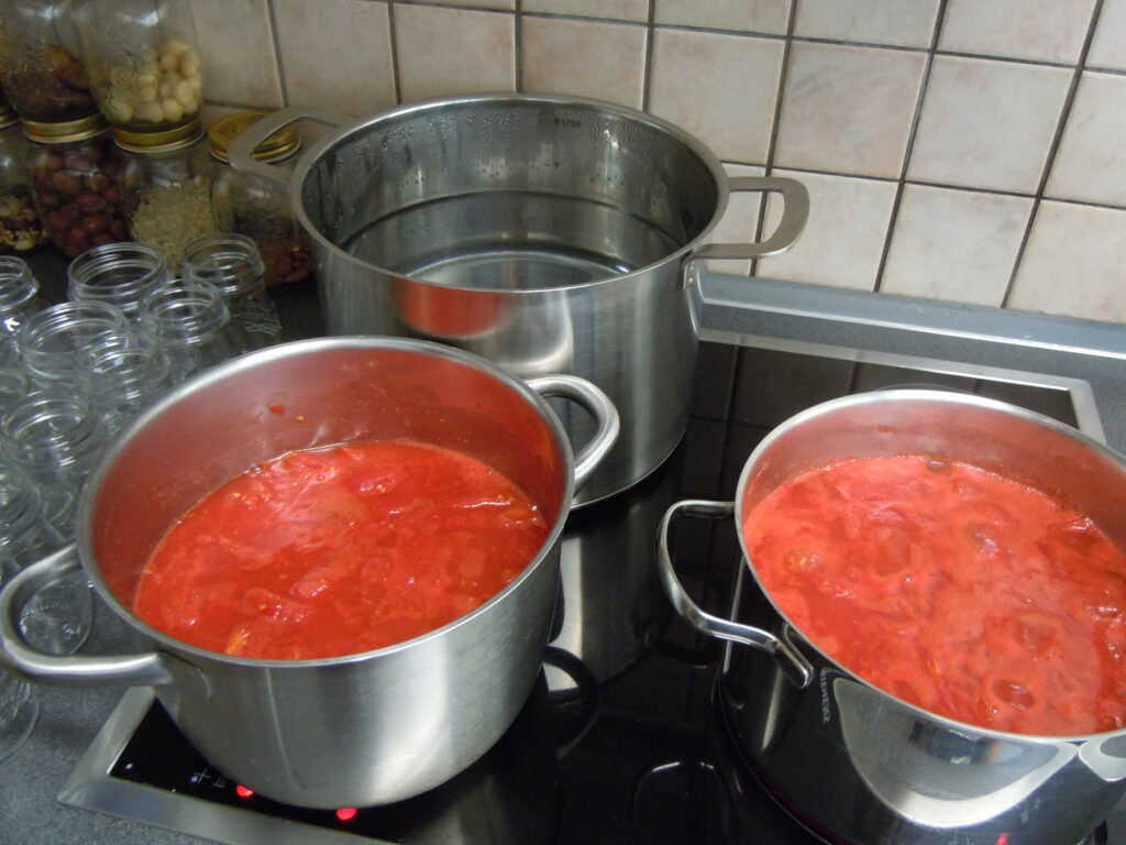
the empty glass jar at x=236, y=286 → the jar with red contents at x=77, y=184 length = 0.161 m
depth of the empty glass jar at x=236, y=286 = 1.094 m
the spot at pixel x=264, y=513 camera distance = 0.945 m
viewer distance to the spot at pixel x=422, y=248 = 1.128 m
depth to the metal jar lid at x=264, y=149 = 1.099 m
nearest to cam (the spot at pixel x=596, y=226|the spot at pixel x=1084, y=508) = The spot at pixel x=1084, y=508
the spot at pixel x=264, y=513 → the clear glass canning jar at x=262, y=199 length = 0.290 m
